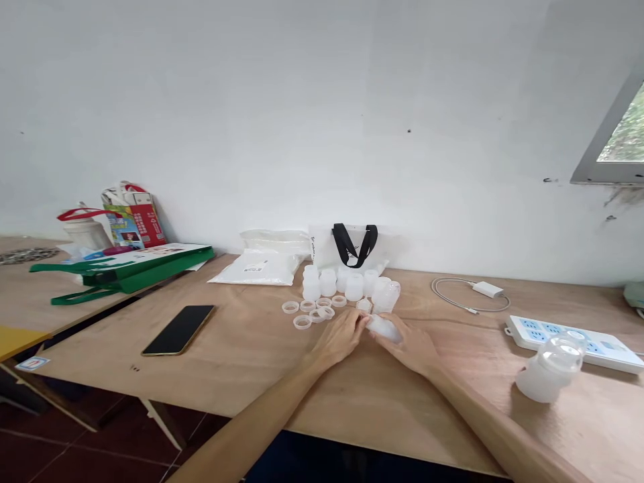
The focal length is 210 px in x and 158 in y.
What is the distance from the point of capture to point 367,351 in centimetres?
42.5

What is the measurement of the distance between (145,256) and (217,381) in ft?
1.956

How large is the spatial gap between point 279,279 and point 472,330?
0.542 metres

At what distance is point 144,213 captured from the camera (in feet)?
2.863

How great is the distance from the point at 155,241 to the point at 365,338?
949mm

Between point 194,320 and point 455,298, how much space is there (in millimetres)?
717

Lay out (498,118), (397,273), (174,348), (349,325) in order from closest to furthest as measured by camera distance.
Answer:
(349,325)
(174,348)
(498,118)
(397,273)

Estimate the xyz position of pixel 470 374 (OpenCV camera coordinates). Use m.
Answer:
(0.278, 0.329, 0.382)

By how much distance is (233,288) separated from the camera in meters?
0.688

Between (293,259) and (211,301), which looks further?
(293,259)

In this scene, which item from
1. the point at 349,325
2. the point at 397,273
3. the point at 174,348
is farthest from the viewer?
the point at 397,273

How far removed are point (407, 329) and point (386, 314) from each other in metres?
0.056

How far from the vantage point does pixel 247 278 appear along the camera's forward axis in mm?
704

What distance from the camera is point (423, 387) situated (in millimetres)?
369

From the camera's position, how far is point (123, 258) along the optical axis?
73.3 centimetres

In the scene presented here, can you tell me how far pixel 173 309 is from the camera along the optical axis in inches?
23.64

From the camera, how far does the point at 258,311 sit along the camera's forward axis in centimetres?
57.7

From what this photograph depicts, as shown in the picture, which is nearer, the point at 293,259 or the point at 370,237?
the point at 370,237

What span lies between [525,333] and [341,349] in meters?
0.415

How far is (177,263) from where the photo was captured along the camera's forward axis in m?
0.791

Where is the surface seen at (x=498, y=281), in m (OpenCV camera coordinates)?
(0.617, 0.185, 0.714)

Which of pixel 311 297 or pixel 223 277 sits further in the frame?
pixel 223 277

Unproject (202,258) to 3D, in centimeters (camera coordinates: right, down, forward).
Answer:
(-47.4, 8.8, 87.7)
